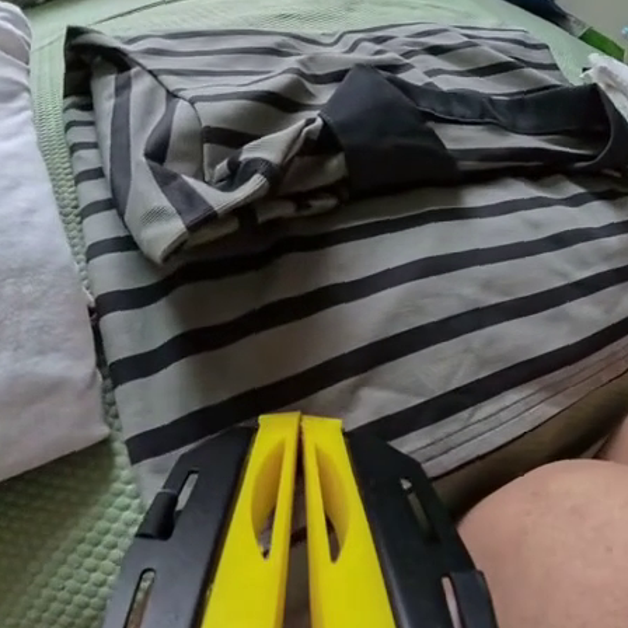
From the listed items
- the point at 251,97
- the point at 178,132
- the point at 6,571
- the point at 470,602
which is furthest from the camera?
the point at 251,97

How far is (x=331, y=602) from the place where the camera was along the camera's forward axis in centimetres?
5.9

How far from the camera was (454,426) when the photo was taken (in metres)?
0.163

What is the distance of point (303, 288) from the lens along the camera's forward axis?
7.23 inches

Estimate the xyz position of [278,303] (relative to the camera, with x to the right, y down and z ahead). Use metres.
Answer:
(-0.016, -0.005, 0.178)

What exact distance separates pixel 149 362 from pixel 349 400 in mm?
86

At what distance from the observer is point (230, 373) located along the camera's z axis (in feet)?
0.525

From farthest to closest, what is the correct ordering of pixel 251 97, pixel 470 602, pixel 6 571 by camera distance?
pixel 251 97 → pixel 6 571 → pixel 470 602

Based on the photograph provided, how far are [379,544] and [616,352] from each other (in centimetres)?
22.0

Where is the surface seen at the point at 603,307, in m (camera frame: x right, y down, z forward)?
(0.176, -0.016, 0.210)

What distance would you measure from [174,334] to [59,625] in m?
0.139

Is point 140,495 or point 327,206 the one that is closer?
point 140,495

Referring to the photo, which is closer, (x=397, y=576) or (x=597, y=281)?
(x=397, y=576)

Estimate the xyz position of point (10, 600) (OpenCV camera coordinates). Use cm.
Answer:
(-13.3, 10.9, 10.4)

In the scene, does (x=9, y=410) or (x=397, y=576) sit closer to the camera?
(x=397, y=576)

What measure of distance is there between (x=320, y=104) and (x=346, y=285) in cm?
16.0

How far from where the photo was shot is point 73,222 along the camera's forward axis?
198 millimetres

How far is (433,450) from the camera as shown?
0.157 meters

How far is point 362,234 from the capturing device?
0.204 m

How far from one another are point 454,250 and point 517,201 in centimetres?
7.7

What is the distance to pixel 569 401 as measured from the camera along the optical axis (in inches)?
7.30

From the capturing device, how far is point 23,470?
11.6 cm

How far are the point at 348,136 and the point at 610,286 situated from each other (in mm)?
183
